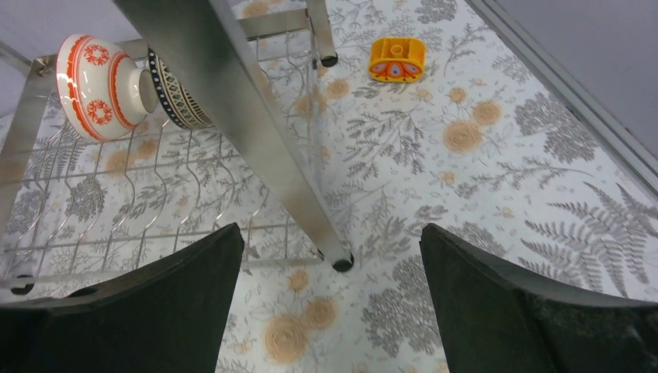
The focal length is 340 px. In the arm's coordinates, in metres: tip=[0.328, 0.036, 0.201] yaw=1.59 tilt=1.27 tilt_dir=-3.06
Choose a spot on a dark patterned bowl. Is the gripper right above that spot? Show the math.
Dark patterned bowl: pixel (188, 116)
Spot straight below the gripper: (368, 283)
Error right in the image ≈ -0.163 m
Error up in the image ≈ 0.151 m
Image right, in the arm's axes = (cos(yaw), sin(yaw)) = (cos(1.59), sin(1.59)) = (-0.019, 1.000)
Image up, in the arm's axes = (-sin(yaw), cos(yaw)) = (-1.000, -0.019)
Move = error right × image right + error up × image up = -0.163 × (-0.019, 1.000) + 0.151 × (-1.000, -0.019) = (-0.148, -0.166) m
Target = tip + move = (0.328, 0.036) + (-0.148, -0.166) = (0.180, -0.130) m
Length of the move = √((-0.148)² + (-0.166)²) = 0.222 m
Lined up (within 0.02 m)? 0.222 ≥ 0.02, so no
